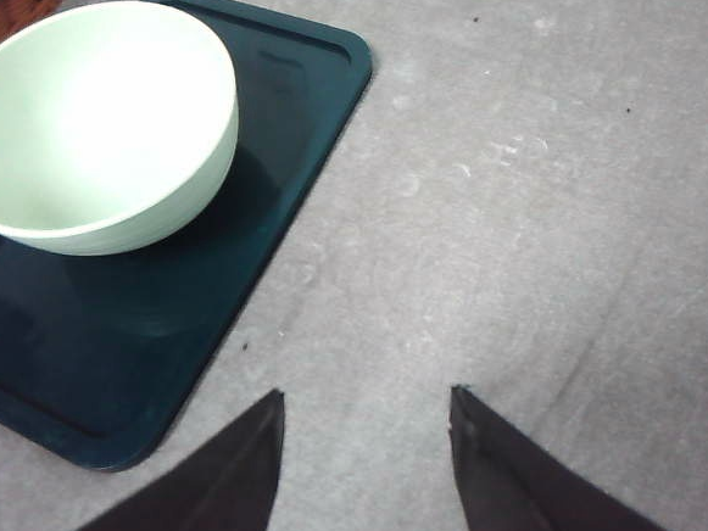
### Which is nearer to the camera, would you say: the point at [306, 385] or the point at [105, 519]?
The point at [105, 519].

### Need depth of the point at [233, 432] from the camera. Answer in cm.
Roughly 10.2cm from the viewpoint.

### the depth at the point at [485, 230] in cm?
About 27.4cm from the camera.

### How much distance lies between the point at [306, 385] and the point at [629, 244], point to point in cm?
About 16.8cm.

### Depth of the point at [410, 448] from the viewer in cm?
23.1cm.

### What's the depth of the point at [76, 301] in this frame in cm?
That's 27.1cm.

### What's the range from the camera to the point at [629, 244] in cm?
The camera is 26.4cm from the point at [629, 244].

